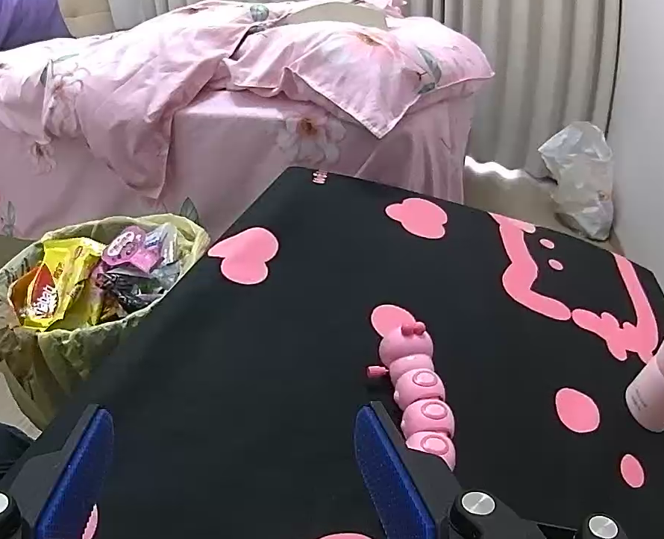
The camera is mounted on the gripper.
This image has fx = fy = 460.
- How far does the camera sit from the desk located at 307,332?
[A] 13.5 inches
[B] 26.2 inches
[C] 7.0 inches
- [A]
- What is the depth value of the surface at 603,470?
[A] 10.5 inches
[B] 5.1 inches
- [A]
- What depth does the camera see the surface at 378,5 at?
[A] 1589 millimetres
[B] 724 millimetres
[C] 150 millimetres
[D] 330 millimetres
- [A]
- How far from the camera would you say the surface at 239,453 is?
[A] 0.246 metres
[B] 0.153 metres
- [A]
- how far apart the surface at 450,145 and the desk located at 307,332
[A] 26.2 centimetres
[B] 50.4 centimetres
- [B]
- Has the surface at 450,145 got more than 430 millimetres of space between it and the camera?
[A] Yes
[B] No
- [A]
